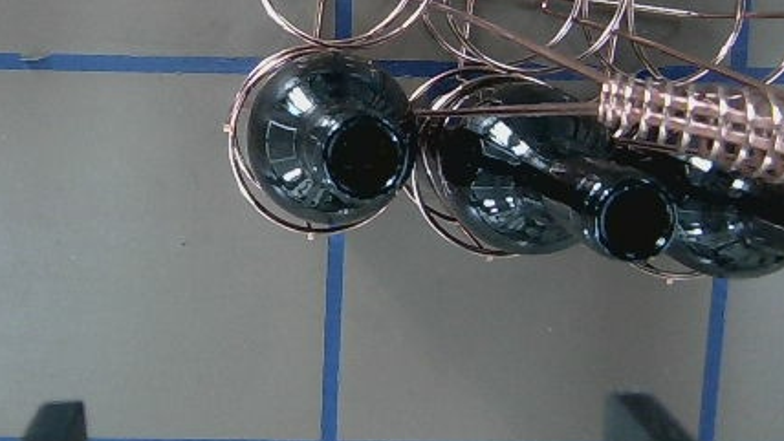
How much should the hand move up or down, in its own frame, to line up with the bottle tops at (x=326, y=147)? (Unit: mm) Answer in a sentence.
Jog 37 millimeters up.
